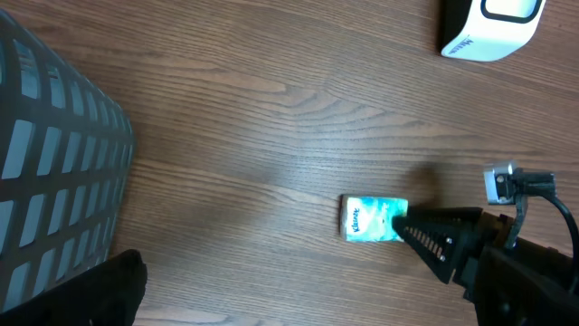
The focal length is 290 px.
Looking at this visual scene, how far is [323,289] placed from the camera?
36.5 cm

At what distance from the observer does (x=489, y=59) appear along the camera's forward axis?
0.383 metres

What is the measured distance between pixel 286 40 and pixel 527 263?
0.339m

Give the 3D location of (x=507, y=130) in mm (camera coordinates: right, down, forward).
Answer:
(300, -46, 402)

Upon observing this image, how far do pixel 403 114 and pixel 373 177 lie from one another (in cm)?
9.1

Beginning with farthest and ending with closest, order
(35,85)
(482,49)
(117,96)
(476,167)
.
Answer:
(476,167), (482,49), (117,96), (35,85)

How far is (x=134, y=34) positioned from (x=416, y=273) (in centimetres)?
45.2

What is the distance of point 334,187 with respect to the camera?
36.7cm

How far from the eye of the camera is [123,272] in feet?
0.262

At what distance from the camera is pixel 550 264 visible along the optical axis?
0.842 ft

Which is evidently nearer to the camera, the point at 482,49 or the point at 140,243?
the point at 140,243

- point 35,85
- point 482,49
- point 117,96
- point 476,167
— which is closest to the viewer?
point 35,85

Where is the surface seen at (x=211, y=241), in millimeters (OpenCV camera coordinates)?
(-93, 91, 345)

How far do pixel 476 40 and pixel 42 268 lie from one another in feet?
1.476

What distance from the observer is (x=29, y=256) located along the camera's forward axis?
0.497 ft

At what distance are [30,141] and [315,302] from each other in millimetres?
329

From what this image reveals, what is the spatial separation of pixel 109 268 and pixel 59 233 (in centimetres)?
13.7

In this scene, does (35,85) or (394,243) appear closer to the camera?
(35,85)

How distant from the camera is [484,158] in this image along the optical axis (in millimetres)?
397

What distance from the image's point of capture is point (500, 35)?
1.097 feet

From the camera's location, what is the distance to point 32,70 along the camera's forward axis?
131 millimetres

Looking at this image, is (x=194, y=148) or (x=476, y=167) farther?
(x=476, y=167)

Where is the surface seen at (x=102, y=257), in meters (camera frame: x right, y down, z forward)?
(-0.178, 0.089, 0.275)
